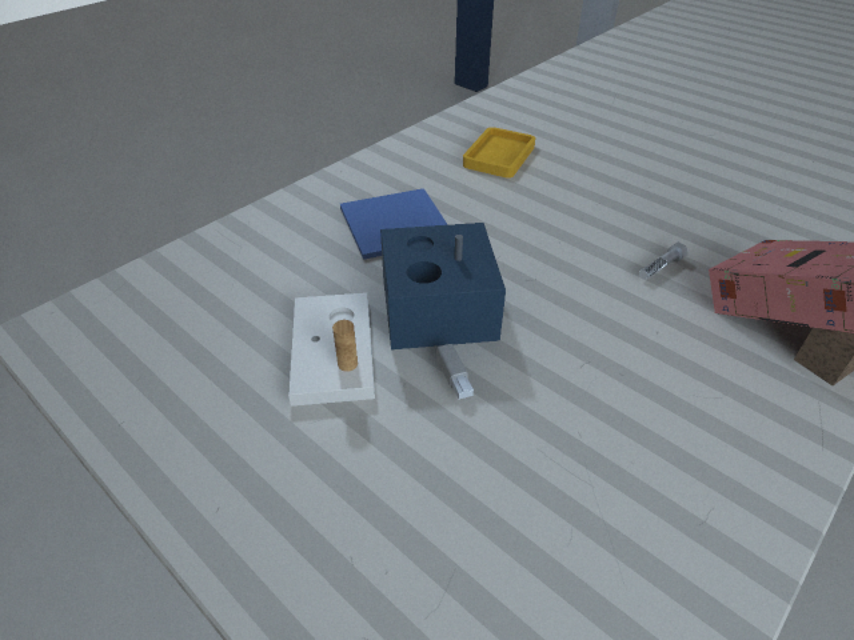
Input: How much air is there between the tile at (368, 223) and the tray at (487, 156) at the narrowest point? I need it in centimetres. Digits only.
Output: 7.4
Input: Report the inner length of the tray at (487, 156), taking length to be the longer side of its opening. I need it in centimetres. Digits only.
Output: 8.0
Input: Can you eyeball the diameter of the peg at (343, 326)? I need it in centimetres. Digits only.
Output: 1.6
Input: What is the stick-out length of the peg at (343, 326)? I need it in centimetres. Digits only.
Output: 3.9
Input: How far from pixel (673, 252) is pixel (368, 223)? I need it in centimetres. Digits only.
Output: 29.8
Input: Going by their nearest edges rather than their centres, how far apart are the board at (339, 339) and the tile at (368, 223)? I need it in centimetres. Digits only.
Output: 6.5
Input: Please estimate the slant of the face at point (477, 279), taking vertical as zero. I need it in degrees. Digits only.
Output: 90
